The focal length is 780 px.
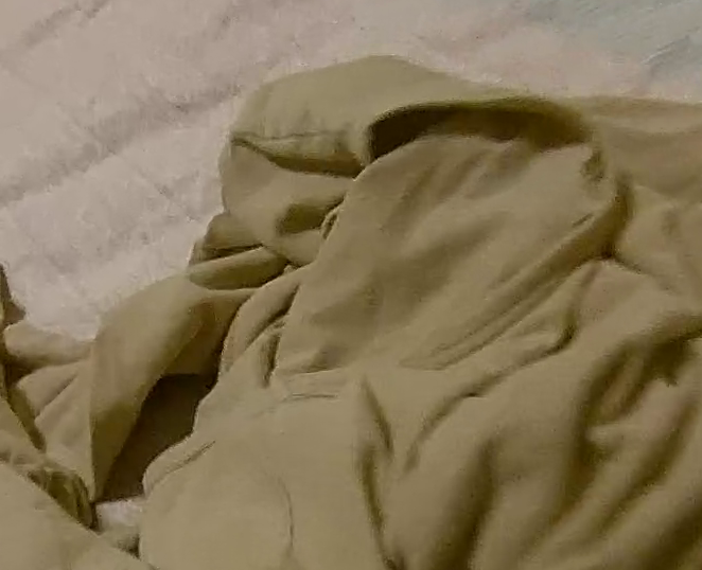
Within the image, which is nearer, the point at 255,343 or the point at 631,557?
the point at 631,557

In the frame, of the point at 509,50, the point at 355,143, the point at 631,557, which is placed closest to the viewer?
the point at 631,557

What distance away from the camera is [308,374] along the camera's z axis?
269 millimetres

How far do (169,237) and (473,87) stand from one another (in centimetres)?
17.8

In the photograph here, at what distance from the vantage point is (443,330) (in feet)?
0.851

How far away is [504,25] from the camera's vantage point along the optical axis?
0.368 meters

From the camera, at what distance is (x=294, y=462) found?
230mm

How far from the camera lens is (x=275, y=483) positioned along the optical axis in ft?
0.754

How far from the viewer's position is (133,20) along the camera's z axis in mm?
524

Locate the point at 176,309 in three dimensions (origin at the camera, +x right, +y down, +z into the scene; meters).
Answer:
(-0.067, 0.009, 0.301)

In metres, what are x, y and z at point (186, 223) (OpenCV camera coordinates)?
(-0.081, -0.032, 0.392)

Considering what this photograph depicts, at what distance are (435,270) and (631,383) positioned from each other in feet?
0.275

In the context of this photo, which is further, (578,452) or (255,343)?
(255,343)

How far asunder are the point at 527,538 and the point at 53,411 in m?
0.247

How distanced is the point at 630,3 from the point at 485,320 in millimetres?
191

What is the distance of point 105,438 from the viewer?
289 millimetres

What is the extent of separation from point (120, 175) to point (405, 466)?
292mm

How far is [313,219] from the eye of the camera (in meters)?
0.319

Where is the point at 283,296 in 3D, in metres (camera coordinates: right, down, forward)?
(-0.025, 0.004, 0.299)

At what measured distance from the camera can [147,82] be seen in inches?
18.62

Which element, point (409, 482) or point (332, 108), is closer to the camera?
point (409, 482)

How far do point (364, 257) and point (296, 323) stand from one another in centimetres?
3.5

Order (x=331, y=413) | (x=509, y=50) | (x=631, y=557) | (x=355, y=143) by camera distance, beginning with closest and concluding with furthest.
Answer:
(x=631, y=557)
(x=331, y=413)
(x=355, y=143)
(x=509, y=50)
